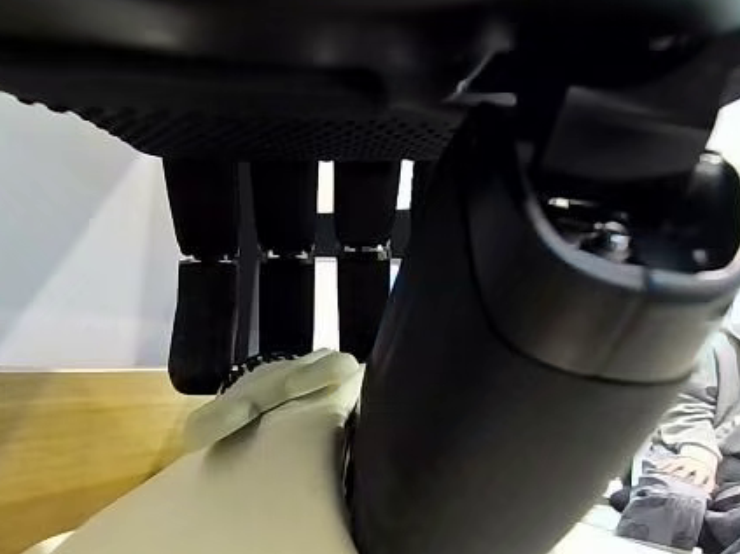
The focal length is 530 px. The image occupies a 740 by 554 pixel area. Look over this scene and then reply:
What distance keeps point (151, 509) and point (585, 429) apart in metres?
0.092

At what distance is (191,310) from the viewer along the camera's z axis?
0.142 metres

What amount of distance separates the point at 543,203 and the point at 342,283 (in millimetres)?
106

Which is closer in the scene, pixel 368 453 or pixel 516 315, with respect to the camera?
pixel 516 315

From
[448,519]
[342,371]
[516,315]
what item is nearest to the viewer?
[516,315]

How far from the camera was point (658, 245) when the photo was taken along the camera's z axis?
0.056 metres

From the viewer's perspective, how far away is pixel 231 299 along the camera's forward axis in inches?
5.76

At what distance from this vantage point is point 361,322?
15.2 cm

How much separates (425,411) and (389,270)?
3.52 inches

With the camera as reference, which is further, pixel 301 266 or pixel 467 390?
pixel 301 266

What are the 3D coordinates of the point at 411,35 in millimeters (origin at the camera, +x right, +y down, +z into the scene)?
(4, -22, 49)

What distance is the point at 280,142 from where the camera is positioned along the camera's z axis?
82mm

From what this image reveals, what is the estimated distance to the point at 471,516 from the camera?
7.5 cm

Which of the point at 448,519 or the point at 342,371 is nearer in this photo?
the point at 448,519

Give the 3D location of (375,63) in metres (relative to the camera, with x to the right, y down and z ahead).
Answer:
(0.000, -0.021, 0.052)

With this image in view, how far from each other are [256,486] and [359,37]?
0.086 m

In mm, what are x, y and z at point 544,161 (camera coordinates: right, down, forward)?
(17, -12, 54)

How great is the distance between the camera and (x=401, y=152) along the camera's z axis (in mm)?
83

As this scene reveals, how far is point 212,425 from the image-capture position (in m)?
0.116

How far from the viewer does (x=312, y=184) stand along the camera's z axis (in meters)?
0.145

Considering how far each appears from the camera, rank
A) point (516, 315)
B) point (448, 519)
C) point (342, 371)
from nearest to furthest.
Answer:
point (516, 315) < point (448, 519) < point (342, 371)

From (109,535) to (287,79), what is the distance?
0.346 ft
